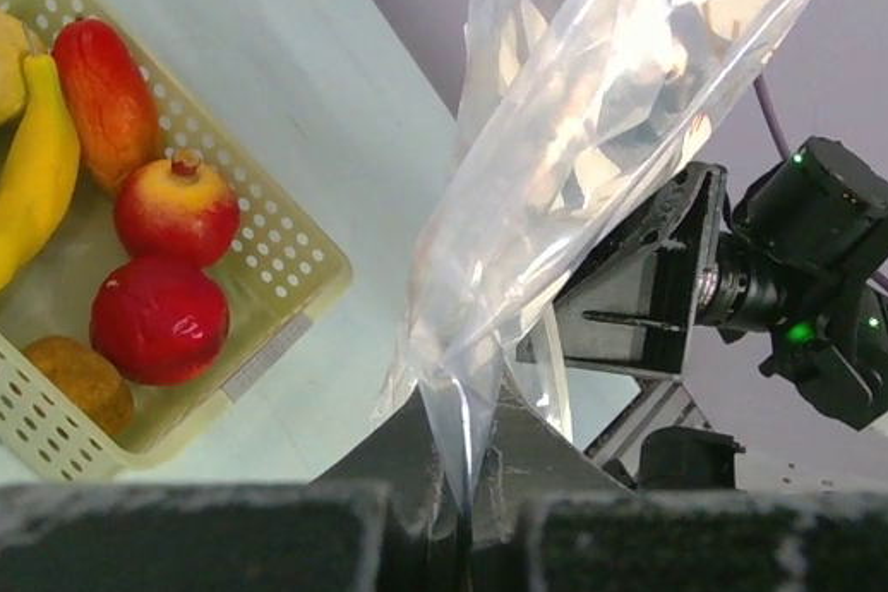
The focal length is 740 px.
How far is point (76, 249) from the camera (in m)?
0.452
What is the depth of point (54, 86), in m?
0.427
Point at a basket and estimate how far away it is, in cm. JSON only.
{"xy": [283, 270], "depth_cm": 50.8}
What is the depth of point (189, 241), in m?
0.440
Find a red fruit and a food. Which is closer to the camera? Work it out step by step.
Red fruit: at (156, 311), depth ≈ 39.3 cm
Food: at (107, 93), depth ≈ 44.3 cm
Depths: 39.3 < 44.3
Closer: red fruit
